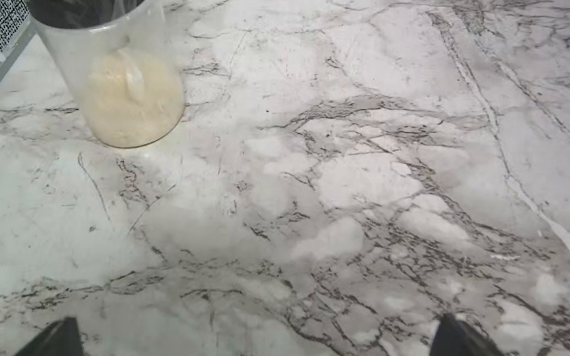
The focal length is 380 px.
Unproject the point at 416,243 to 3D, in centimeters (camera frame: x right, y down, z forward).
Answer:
(6.6, 3.0, 20.7)

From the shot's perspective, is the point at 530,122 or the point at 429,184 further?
the point at 530,122

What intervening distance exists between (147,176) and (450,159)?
0.590ft

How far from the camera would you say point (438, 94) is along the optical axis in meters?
0.263

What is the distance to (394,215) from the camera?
0.215 meters

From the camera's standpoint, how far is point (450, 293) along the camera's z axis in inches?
7.70

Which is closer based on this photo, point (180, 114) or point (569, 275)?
point (569, 275)

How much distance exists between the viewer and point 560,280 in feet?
0.660

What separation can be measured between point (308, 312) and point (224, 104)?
13.3 cm

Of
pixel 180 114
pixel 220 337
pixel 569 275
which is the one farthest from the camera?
pixel 180 114

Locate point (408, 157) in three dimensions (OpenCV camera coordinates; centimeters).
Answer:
(7.3, -1.3, 23.5)

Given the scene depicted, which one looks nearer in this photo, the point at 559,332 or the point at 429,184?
the point at 559,332

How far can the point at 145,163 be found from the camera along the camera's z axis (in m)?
0.223

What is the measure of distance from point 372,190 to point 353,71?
93mm

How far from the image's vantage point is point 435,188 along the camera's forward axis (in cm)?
22.5

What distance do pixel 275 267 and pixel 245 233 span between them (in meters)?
0.023

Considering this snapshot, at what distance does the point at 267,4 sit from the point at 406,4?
11.7 centimetres

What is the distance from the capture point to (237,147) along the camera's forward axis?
0.233 meters

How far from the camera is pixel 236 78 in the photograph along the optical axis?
264 mm

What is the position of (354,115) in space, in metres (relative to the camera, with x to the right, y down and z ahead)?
(0.044, -0.039, 0.250)

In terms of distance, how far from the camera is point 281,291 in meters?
0.191

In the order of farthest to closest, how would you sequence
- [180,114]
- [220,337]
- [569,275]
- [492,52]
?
[492,52]
[180,114]
[569,275]
[220,337]

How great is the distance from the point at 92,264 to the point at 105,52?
0.330 ft
